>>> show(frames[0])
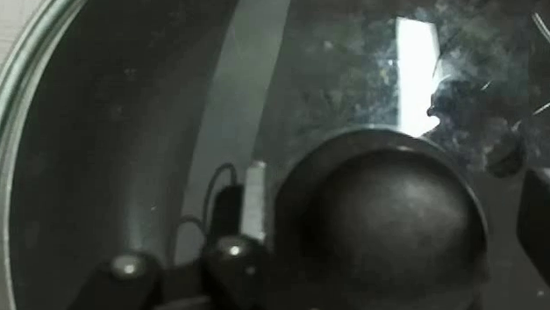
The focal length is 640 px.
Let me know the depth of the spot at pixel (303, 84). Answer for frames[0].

0.229 meters

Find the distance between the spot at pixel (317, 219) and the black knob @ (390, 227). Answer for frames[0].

0.020 meters

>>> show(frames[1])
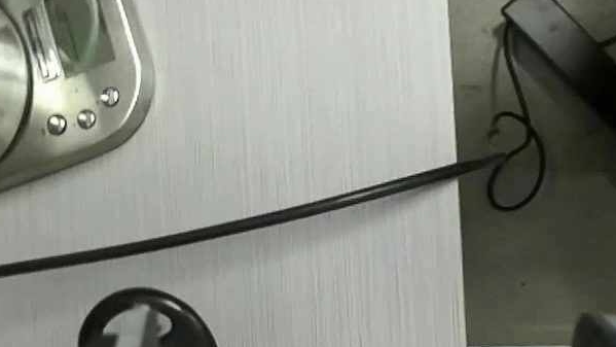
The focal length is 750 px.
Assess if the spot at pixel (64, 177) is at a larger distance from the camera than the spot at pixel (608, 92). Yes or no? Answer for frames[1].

no

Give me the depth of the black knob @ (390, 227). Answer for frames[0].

0.172 meters

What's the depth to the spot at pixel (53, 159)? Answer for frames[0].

0.218 meters

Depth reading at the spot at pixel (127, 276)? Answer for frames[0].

0.111 meters

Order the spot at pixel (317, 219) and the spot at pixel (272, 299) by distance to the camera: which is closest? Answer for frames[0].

the spot at pixel (272, 299)

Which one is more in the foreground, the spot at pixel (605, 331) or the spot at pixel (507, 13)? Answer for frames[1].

the spot at pixel (605, 331)

